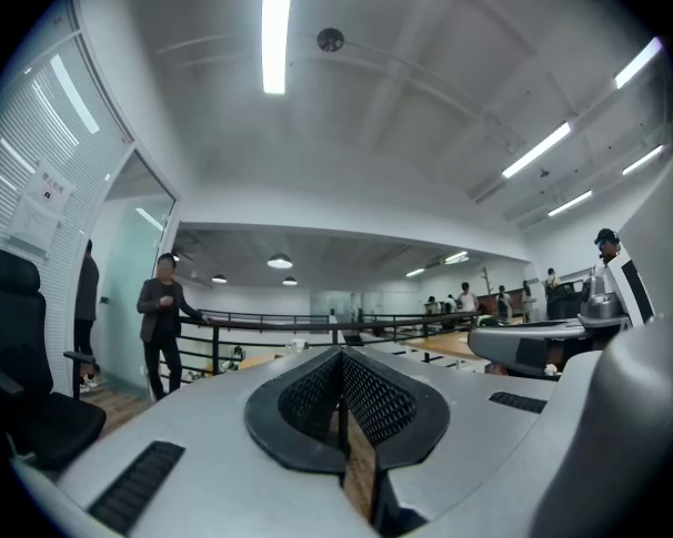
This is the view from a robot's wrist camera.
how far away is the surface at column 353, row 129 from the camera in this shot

213cm.

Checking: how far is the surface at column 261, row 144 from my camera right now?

215cm.

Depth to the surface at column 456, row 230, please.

258cm.

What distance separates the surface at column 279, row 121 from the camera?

189cm.

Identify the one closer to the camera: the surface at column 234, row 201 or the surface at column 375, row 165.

The surface at column 234, row 201.

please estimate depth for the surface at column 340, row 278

688cm.

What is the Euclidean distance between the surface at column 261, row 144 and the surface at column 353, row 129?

146cm.

